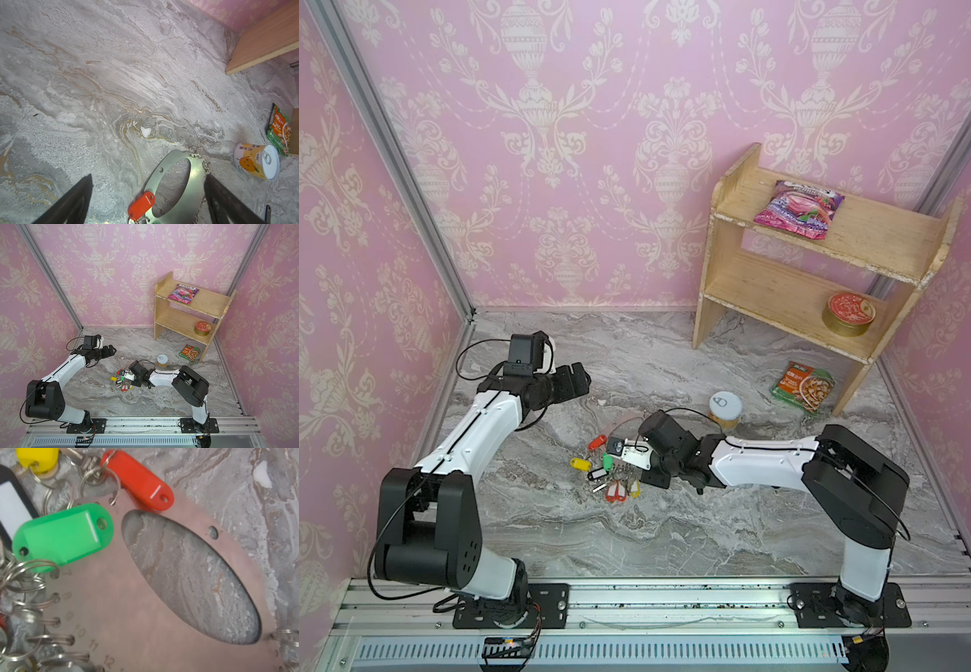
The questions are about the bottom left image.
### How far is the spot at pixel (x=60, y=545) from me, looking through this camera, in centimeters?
Estimated at 9 cm.

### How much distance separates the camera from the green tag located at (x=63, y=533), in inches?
Roughly 4 in from the viewpoint.

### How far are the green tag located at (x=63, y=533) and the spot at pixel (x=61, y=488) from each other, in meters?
0.04 m

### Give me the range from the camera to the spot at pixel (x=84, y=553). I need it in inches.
4 in, roughly.

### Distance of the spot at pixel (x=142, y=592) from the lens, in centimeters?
It's 13 cm away.

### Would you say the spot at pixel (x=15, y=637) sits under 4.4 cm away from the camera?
nope

